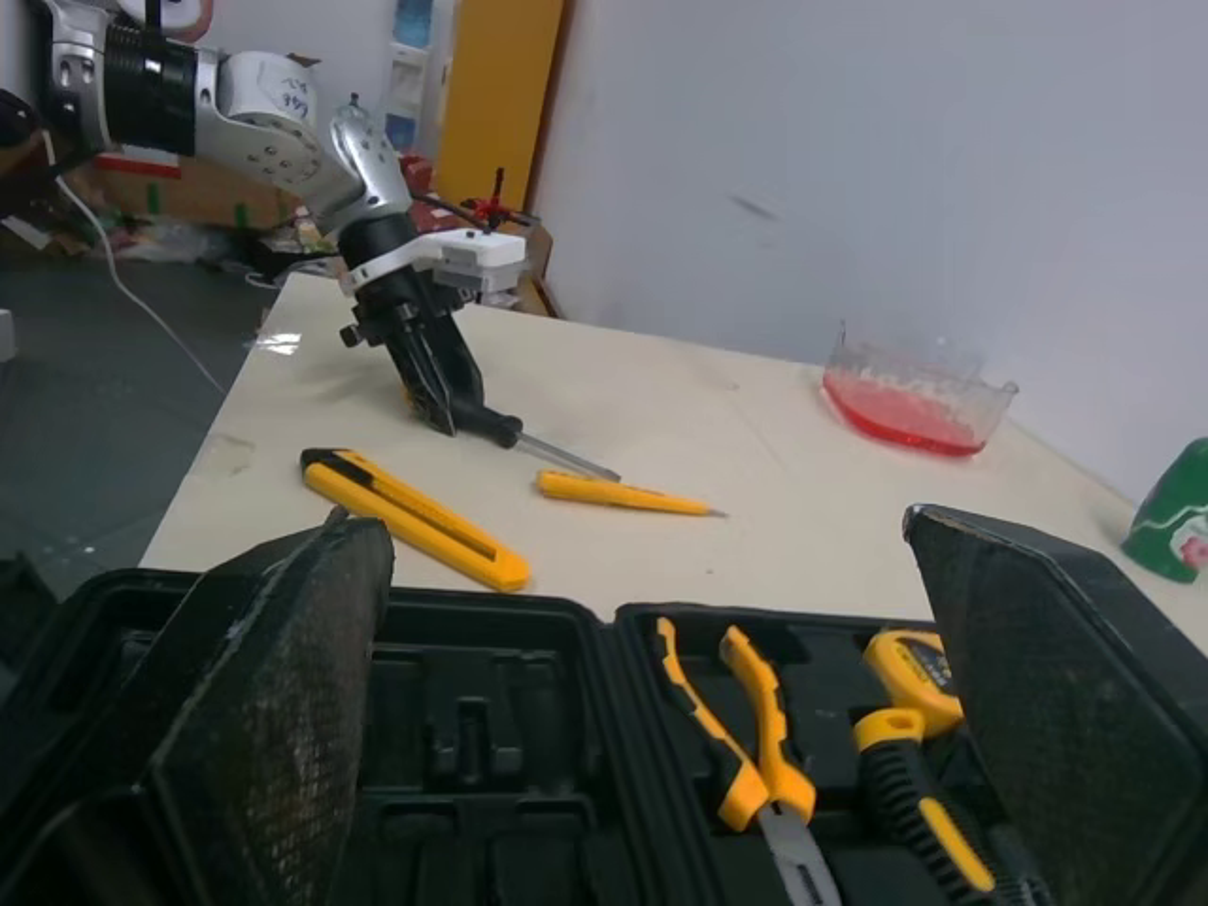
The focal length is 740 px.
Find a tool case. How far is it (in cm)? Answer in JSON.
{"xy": [521, 750], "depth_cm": 25.1}
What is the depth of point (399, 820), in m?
0.23
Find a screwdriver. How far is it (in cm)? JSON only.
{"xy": [480, 419], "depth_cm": 47.8}
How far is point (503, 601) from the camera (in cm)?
30.3
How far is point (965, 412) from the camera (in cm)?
68.1
